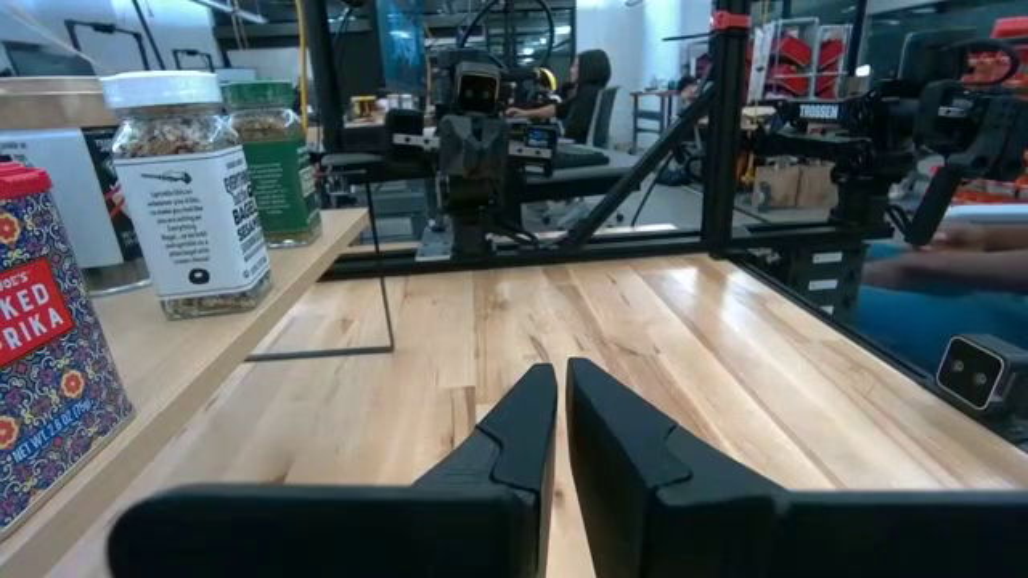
- To be horizontally centred in the wrist-camera photo, does the white-lidded jar at (180, 161) need to move right or left?
- right
- Camera-relative depth: does the white-lidded jar at (180, 161) move closer or farther to get to the green-lidded jar at (265, 121)?
- farther
- Keeping the camera still, which direction would the green-lidded jar at (265, 121) have to move to be centred left-to-right in the image? Answer left or right.
- right
